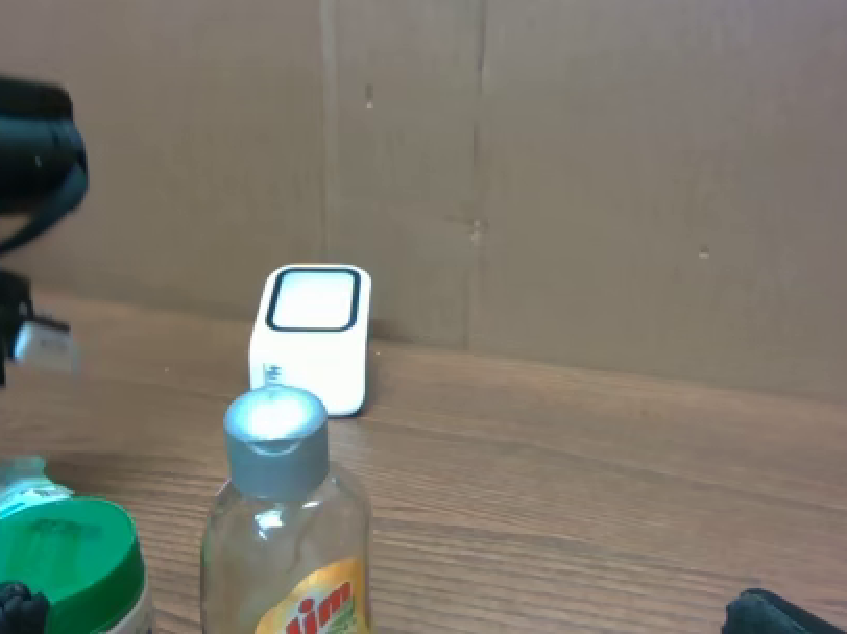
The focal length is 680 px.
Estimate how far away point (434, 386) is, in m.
0.585
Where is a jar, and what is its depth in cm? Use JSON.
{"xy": [61, 549], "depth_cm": 26.2}
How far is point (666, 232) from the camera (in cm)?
55.5
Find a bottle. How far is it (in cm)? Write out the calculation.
Location: (288, 626)
Endpoints: (204, 572), (367, 566)
Span in the image = √((367 − 204)² + (572 − 566)²) = 163 px
Physical span ≈ 5.2 cm
Distance from the camera = focal length × physical span ÷ span in the image = 680 × 5.2 ÷ 163 = 21.7 cm
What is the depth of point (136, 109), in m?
0.681
